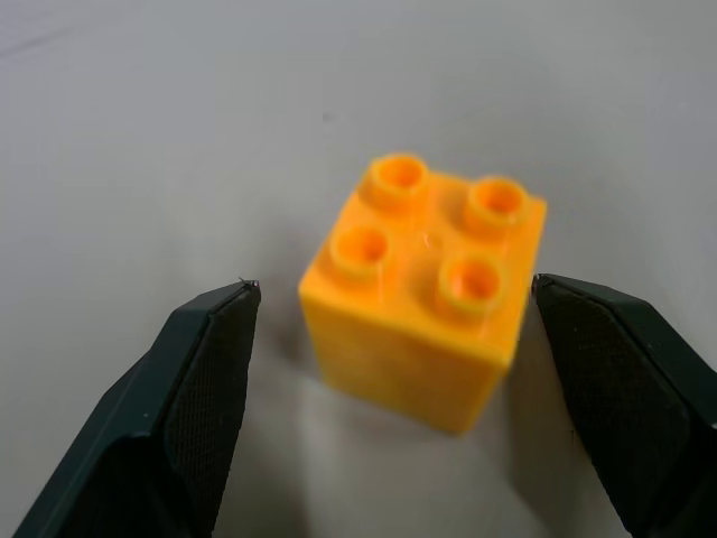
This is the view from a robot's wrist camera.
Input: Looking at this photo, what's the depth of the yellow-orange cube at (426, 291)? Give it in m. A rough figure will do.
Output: 0.07 metres
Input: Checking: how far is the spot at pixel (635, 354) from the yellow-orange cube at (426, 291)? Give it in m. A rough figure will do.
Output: 0.03 metres
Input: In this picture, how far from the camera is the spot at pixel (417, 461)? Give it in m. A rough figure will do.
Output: 0.08 metres
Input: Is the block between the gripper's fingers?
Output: Yes, it's between them.
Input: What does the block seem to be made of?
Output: It seems to be made of plastic.
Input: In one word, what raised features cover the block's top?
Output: Studs
